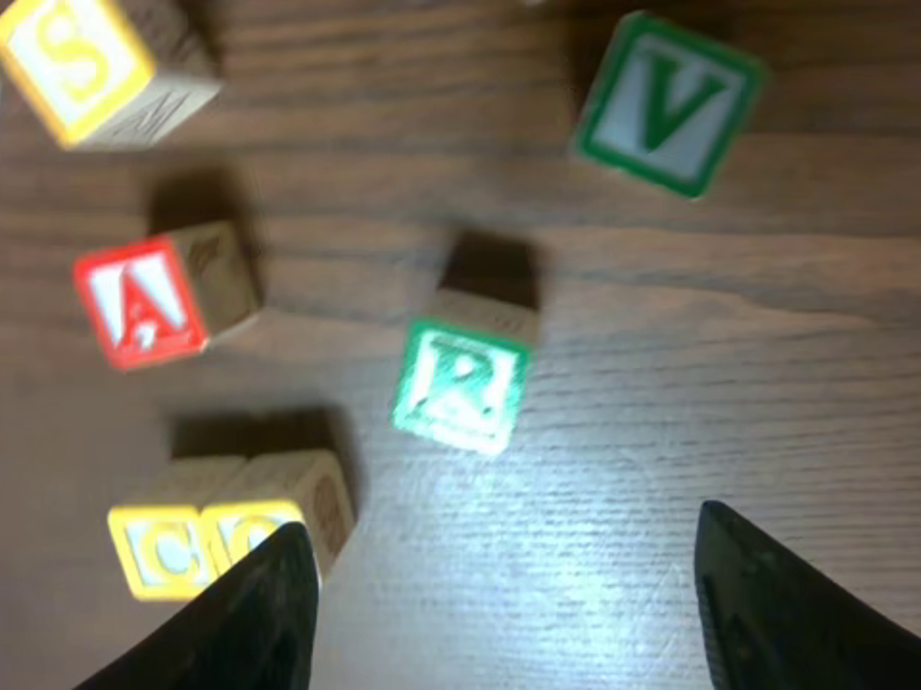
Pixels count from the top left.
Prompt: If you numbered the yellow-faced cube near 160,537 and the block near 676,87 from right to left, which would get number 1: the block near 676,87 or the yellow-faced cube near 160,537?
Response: The block

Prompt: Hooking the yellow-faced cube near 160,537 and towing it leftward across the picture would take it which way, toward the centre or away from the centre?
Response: Away from the centre

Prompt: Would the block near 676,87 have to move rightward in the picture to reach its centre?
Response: No

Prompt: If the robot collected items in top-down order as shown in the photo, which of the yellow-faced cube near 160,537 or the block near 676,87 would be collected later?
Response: The yellow-faced cube

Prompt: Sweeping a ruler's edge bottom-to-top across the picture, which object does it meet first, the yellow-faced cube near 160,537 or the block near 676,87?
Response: The yellow-faced cube

